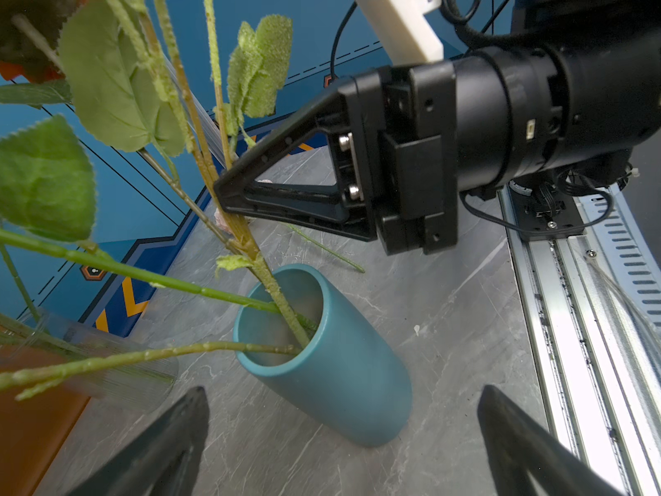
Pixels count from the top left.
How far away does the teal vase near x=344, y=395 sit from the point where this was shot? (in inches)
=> 8 in
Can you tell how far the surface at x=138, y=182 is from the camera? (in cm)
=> 68 cm
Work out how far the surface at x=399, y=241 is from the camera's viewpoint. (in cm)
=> 12 cm
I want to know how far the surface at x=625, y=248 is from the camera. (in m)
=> 0.31 m
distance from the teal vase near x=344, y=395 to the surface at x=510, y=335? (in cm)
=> 22 cm
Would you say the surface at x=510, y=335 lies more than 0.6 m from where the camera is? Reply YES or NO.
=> NO
